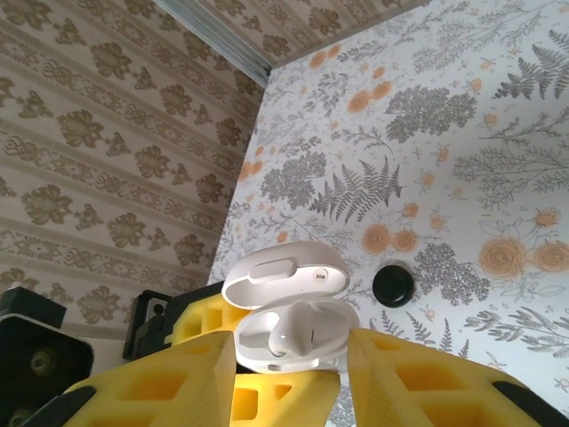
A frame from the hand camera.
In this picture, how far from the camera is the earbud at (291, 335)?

The estimated depth of the earbud at (291, 335) from the camera is 0.107 m.

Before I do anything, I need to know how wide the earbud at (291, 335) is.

The breadth of the earbud at (291, 335) is about 0.012 m.

